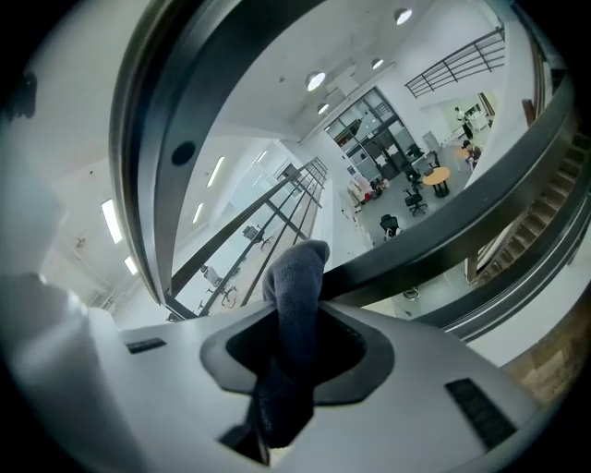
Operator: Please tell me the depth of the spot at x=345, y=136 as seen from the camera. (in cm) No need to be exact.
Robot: 700 centimeters
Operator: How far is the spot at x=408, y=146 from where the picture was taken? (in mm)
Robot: 6116 millimeters
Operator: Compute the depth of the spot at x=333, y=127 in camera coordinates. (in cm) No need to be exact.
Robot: 687 centimeters
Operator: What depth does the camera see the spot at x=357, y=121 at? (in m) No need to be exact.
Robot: 6.38 meters
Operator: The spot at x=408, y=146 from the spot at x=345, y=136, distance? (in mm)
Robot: 3863 millimeters
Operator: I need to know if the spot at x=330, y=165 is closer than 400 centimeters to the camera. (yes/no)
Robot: no
